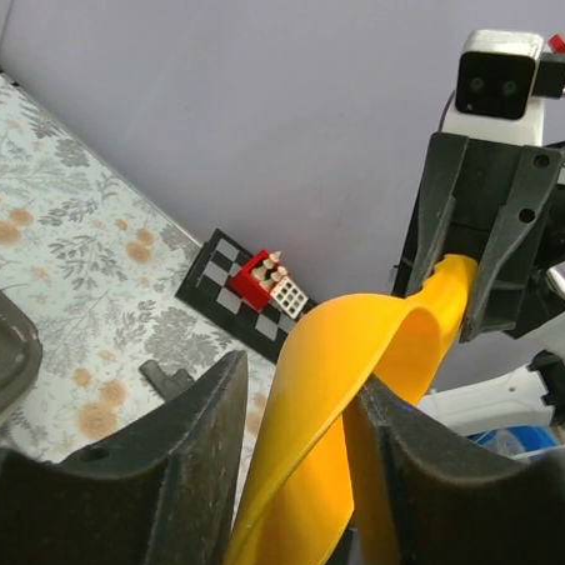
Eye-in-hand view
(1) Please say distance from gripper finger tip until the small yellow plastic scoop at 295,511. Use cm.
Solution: 4.2 cm.
